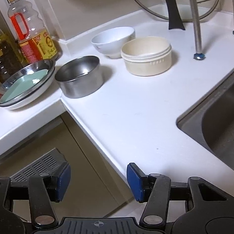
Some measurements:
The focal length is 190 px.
**Question:** Tell me the width of the steel bowl near (80, 79) in the real world. Answer in mm.
**Answer:** Maybe 102 mm.

**Question:** Guess how far the steel bowl near (80, 79) is from the lens. Answer in mm.
**Answer:** The steel bowl near (80, 79) sits about 384 mm away.

